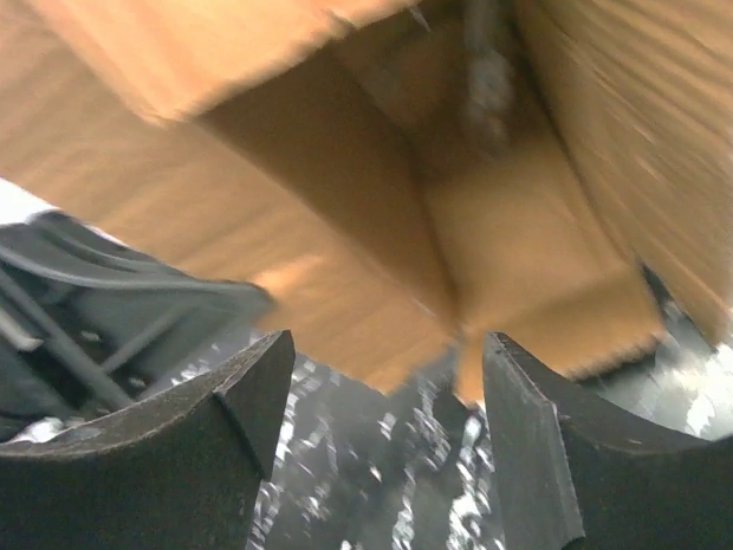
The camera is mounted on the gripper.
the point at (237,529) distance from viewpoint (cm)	10
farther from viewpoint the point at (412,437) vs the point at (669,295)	point at (412,437)
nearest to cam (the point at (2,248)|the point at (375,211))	point at (2,248)
